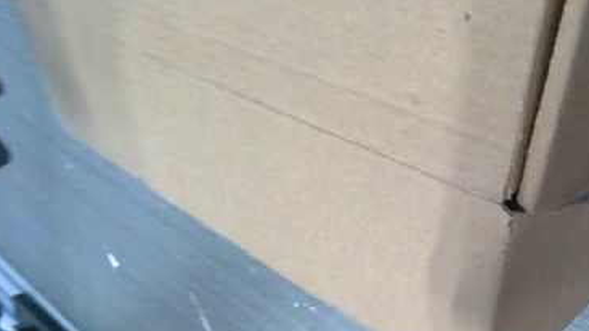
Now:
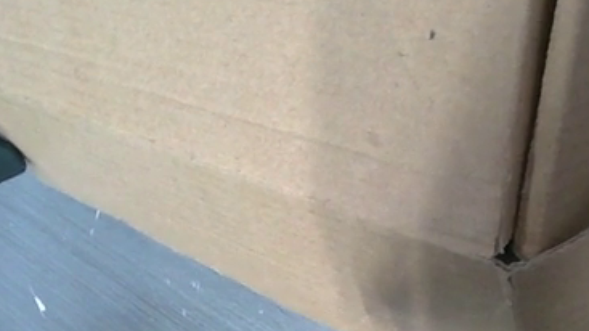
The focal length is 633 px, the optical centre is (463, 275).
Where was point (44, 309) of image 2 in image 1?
[116, 265]
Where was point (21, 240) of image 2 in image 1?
[98, 200]
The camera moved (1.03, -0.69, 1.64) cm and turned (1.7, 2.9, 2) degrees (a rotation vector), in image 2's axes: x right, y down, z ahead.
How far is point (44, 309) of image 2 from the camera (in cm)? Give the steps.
Match in image 1: (116, 265)
Lens distortion: too large to triangulate
Estimated depth ≈ 40.0 cm
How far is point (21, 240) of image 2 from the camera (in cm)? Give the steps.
Match in image 1: (98, 200)
Lens distortion: too large to triangulate
Estimated depth ≈ 38.5 cm
